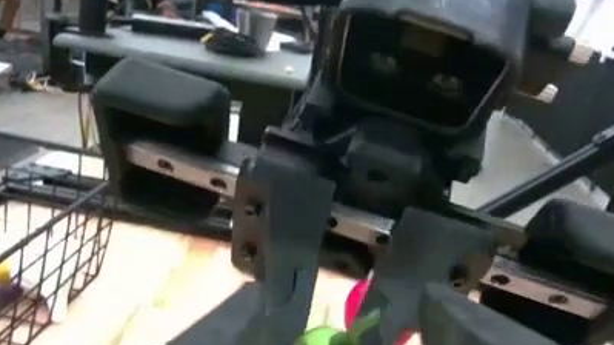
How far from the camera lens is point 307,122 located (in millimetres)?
168

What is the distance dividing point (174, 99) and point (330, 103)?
0.049 metres

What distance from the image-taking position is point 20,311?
42.2 cm

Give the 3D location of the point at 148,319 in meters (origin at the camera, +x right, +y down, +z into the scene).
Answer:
(-0.145, 0.135, 0.444)

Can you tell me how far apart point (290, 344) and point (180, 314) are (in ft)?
1.191

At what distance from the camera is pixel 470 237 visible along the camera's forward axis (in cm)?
14.2

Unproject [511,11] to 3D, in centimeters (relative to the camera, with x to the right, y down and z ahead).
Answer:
(5.1, -4.0, 12.8)

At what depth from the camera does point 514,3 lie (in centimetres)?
12.9

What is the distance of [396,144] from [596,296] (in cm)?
8.1

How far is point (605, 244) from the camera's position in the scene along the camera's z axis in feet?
0.465

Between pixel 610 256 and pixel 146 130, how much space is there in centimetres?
15.1

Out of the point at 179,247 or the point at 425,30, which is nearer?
the point at 425,30

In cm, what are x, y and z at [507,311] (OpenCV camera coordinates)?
(7.3, 5.1, 18.0)

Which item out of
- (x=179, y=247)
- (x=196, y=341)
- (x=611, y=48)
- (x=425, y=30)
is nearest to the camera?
(x=196, y=341)

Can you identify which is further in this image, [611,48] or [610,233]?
[611,48]

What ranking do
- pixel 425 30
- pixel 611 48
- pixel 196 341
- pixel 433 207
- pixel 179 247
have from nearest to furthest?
pixel 196 341 → pixel 425 30 → pixel 433 207 → pixel 179 247 → pixel 611 48

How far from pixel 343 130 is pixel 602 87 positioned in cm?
443.5

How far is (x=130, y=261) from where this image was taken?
529 millimetres

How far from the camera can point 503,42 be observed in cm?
12.6

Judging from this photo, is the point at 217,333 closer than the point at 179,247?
Yes

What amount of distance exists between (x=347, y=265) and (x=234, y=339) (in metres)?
0.106

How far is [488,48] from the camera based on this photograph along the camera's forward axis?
12.7 cm

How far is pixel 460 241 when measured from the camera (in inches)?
5.57
